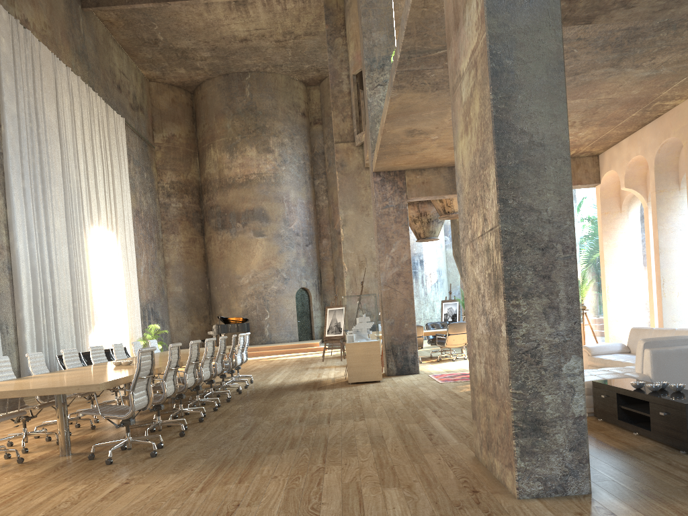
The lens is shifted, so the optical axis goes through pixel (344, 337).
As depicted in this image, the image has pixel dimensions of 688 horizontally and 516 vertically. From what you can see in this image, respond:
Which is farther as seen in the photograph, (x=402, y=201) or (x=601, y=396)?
(x=402, y=201)

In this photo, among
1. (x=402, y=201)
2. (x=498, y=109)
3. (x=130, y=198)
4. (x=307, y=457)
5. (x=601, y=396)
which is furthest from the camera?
(x=130, y=198)

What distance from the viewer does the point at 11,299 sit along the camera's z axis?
42.4 ft

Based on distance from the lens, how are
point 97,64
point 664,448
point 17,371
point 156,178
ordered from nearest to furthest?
point 664,448 → point 17,371 → point 97,64 → point 156,178

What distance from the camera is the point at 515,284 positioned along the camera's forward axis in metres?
3.48

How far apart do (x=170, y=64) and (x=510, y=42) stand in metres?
23.0

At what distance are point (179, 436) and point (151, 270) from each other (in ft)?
58.1

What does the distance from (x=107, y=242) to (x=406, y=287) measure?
1120 centimetres

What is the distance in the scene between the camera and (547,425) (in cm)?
350

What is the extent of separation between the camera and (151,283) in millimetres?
22762

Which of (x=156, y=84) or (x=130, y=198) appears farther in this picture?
(x=156, y=84)

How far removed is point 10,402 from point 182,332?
18851 mm

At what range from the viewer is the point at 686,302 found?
931cm

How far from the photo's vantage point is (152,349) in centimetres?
569

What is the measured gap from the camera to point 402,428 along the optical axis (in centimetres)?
595

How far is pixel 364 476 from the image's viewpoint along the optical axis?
428cm

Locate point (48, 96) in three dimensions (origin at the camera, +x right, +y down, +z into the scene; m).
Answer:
(-7.54, -6.15, 15.03)

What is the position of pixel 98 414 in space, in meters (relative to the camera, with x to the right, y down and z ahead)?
(-2.24, 0.70, 5.38)

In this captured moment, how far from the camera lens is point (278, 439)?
232 inches

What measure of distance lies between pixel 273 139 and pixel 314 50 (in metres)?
3.79

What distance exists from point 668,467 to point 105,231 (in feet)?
57.8

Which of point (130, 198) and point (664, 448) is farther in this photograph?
point (130, 198)

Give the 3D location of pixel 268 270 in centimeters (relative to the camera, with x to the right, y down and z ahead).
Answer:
(-314, -280, 2453)
